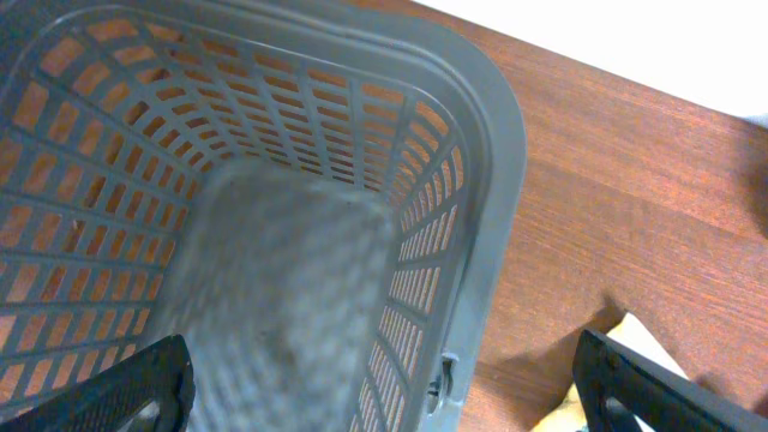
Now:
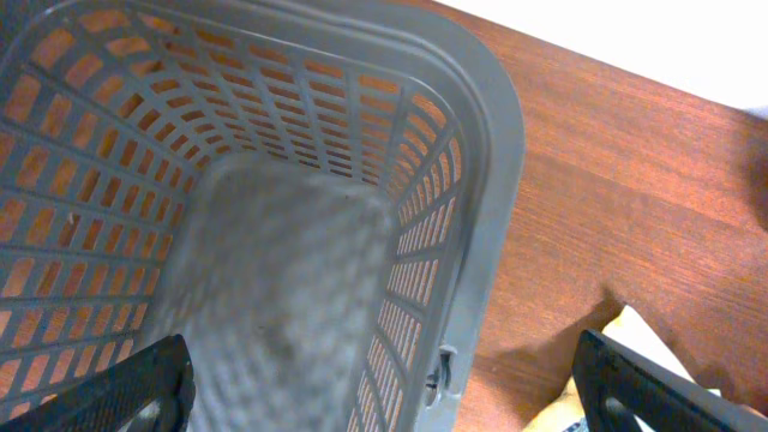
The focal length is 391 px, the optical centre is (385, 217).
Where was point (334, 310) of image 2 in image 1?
[335, 316]
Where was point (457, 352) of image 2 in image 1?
[459, 359]
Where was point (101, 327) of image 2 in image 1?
[104, 331]
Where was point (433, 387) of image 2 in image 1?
[435, 394]
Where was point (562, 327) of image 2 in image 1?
[563, 334]
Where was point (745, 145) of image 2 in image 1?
[746, 153]
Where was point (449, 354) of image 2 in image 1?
[451, 361]
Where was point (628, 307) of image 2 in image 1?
[629, 315]
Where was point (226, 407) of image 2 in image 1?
[227, 412]
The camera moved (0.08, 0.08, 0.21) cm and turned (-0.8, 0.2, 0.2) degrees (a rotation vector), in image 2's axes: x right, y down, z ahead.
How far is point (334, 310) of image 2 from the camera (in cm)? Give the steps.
Same point in image 1: (335, 316)
Lens distortion: small
Corrected for the turn = (335, 316) rotated by (0.8, -0.2, -0.2) degrees = (334, 310)
Parallax in x = 334 - 334 = 0 px, too small to triangulate
Depth ~ 41.7 cm
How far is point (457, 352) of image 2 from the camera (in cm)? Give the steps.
Same point in image 1: (459, 359)
Lens distortion: small
Corrected for the turn = (459, 359) rotated by (0.8, -0.2, -0.2) degrees = (458, 353)
Parallax in x = 458 - 457 = 1 px, too small to triangulate
Depth ~ 16.6 cm
